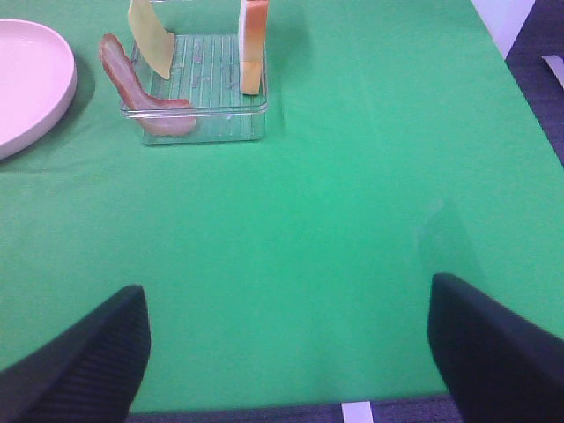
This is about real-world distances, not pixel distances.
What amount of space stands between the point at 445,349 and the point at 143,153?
1.227ft

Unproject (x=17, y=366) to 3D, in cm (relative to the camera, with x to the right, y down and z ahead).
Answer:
(-4.8, 3.1, 8.0)

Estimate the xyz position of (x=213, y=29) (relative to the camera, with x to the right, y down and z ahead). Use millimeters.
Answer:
(-84, -203, 544)

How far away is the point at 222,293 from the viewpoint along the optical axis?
351 millimetres

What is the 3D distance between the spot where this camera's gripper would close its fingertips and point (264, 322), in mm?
227

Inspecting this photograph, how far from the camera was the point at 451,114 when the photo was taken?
46.2 centimetres

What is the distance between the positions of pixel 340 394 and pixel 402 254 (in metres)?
0.124

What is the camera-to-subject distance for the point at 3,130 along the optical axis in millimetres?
427

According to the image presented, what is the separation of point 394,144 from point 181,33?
0.964 feet

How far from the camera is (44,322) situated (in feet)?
1.108

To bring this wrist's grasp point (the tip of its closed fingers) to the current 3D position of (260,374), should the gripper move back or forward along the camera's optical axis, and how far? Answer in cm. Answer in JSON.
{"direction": "forward", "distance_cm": 19.6}

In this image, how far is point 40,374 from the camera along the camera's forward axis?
0.077 meters

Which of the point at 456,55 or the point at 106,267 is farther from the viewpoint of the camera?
the point at 456,55

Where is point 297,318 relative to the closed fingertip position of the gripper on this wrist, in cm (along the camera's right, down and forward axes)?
(1.2, 6.4, 21.9)

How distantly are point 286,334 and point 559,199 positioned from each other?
27.4 centimetres

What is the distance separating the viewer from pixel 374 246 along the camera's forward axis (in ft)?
1.228

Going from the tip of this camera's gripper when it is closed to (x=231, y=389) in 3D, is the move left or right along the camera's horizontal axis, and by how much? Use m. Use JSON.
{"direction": "left", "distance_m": 0.036}

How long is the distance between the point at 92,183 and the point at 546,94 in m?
1.667

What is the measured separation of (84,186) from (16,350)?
5.82 inches

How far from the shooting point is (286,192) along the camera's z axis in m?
0.406

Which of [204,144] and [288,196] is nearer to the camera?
[288,196]

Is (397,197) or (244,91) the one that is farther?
(244,91)

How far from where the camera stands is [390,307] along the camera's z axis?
344 millimetres

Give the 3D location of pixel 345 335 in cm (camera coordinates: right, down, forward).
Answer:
(4.7, 10.5, 33.2)

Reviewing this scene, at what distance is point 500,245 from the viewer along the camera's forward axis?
375mm

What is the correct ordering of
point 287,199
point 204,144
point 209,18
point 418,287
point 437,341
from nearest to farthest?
1. point 437,341
2. point 418,287
3. point 287,199
4. point 204,144
5. point 209,18

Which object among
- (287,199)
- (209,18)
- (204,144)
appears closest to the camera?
(287,199)
